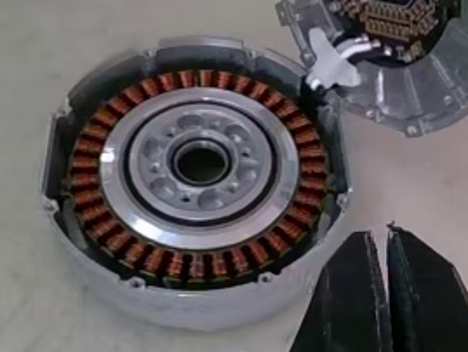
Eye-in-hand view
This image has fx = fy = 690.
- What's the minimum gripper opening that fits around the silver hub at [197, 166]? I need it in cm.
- 5.7 centimetres.
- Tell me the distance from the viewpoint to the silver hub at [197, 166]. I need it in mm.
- 205 millimetres.
